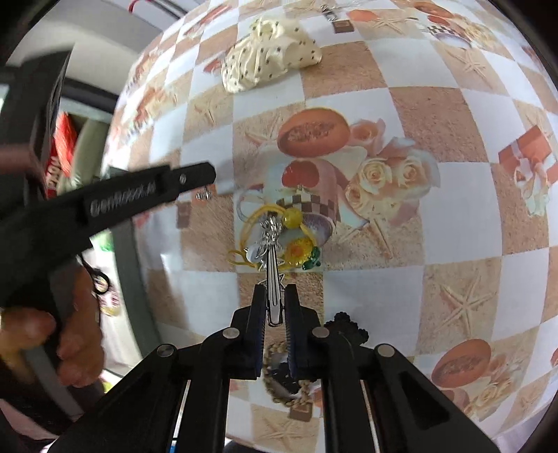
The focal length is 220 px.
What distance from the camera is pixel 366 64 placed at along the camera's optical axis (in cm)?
11.8

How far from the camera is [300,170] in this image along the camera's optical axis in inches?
5.64

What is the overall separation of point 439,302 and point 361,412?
105mm

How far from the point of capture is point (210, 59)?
0.191 m

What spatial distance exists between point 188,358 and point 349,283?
0.103 meters

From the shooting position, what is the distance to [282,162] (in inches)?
5.87

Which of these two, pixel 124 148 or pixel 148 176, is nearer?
pixel 148 176

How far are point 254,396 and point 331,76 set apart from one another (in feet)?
0.925

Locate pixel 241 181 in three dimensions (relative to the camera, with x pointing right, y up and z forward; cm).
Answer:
(-2.5, 4.5, 16.4)

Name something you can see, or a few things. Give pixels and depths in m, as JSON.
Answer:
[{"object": "sunflower", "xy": [300, 251], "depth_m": 0.134}, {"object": "slim silver hair clip", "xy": [273, 296], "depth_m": 0.122}]

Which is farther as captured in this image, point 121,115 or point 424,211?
point 121,115

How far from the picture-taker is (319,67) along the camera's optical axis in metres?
0.135

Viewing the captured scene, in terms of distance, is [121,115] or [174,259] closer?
[174,259]

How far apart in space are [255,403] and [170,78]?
16.42 inches

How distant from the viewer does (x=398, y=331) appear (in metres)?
0.113

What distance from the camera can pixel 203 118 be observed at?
0.610ft

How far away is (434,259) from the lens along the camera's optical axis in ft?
0.344

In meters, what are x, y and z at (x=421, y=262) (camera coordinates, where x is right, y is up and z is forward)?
(0.091, -0.015, 0.109)
